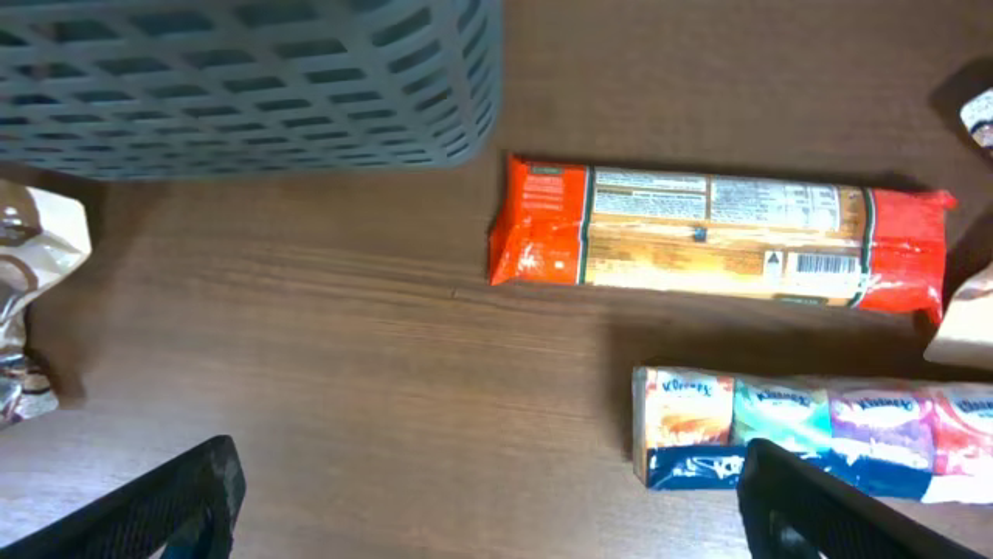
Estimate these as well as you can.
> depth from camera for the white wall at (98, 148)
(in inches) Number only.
Not in frame
